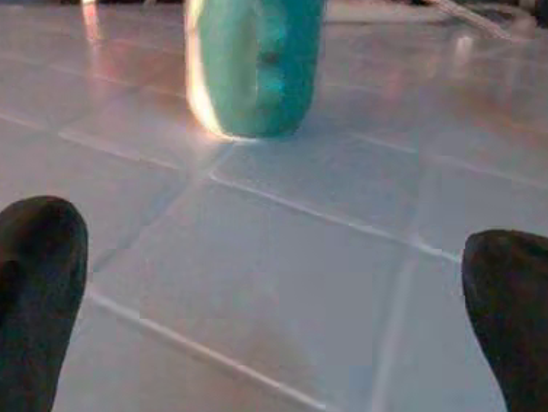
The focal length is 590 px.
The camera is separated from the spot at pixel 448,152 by 35.6 cm.
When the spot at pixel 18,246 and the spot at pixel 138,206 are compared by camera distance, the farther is the spot at pixel 138,206.
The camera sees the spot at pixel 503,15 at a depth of 79.9 cm.
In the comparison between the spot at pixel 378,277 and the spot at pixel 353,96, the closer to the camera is the spot at pixel 378,277.
